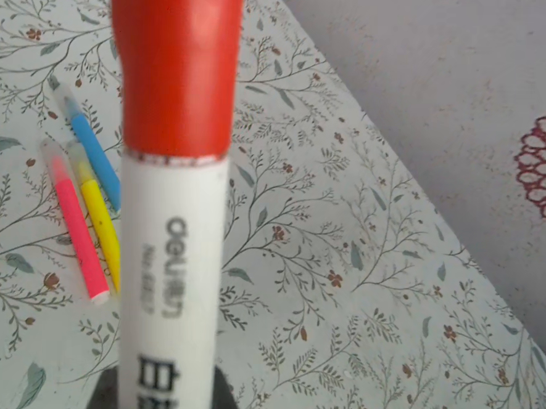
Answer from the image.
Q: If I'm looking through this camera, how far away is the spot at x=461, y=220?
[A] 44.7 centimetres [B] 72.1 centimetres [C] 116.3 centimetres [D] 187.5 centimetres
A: [B] 72.1 centimetres
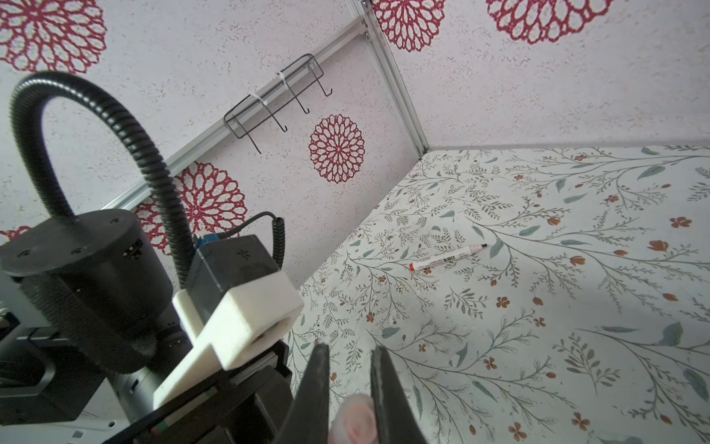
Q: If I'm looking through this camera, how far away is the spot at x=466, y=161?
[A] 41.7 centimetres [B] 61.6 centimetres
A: [B] 61.6 centimetres
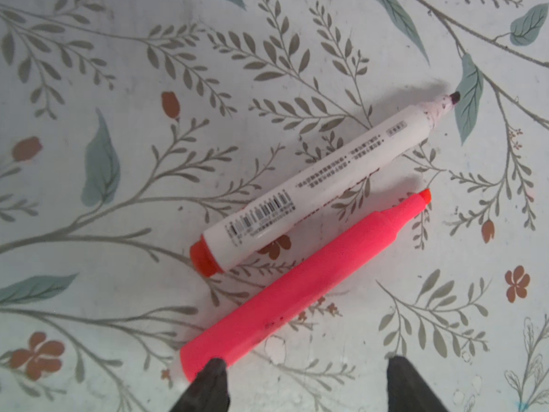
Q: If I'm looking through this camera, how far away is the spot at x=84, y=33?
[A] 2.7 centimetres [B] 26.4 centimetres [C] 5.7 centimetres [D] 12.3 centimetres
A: [D] 12.3 centimetres
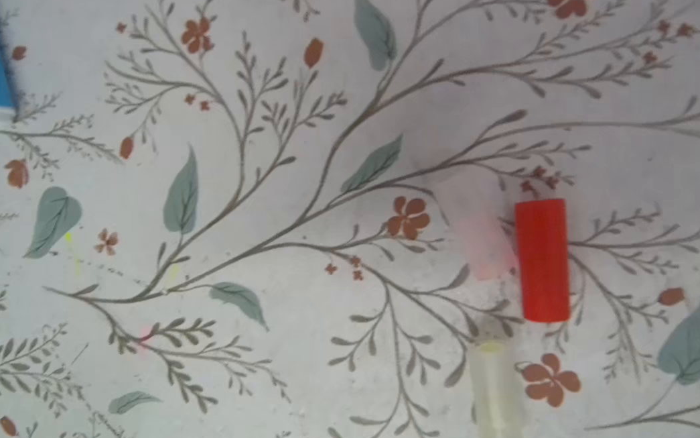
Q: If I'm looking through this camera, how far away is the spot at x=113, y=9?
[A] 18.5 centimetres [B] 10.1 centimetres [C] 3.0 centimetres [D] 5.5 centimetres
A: [A] 18.5 centimetres
